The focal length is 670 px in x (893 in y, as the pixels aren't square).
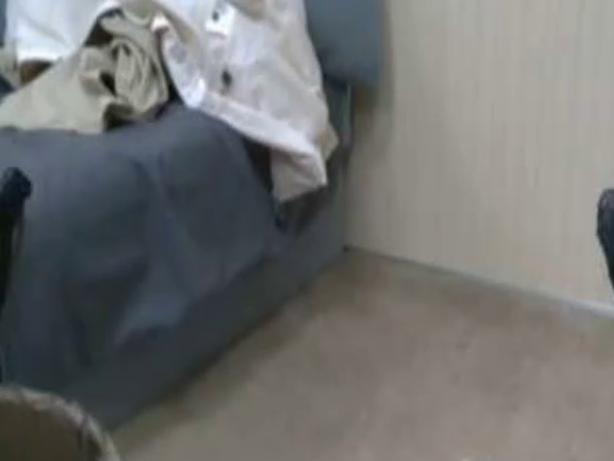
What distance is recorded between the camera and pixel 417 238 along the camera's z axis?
48.57 inches

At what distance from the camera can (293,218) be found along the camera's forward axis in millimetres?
1052

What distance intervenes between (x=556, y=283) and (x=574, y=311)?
0.138ft

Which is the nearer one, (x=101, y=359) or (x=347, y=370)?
(x=101, y=359)

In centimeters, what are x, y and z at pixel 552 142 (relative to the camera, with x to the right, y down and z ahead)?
(37.9, -10.2, 107.0)

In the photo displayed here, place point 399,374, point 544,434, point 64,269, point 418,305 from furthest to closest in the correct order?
point 418,305
point 399,374
point 544,434
point 64,269

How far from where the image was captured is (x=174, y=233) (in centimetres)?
84.5

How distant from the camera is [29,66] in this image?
1.101 m

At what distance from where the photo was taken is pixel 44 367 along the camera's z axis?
0.729 m

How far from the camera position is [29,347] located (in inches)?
27.79

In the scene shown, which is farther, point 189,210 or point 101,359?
point 189,210

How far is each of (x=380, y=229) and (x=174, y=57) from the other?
19.22 inches

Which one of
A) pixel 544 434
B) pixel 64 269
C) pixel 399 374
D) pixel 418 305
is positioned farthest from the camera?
pixel 418 305

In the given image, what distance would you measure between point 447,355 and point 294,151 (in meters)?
0.317

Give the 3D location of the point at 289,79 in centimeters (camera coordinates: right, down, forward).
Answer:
(-2.7, -16.3, 97.3)

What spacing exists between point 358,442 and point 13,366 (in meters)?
0.412

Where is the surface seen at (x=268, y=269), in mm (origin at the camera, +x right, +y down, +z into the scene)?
(-64, 48, 1086)

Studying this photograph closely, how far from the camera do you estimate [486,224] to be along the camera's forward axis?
115.7cm

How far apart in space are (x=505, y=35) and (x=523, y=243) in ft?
0.837

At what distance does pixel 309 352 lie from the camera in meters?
1.024

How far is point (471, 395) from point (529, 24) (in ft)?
1.442

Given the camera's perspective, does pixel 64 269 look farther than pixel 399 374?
No

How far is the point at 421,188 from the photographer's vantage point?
1209 mm
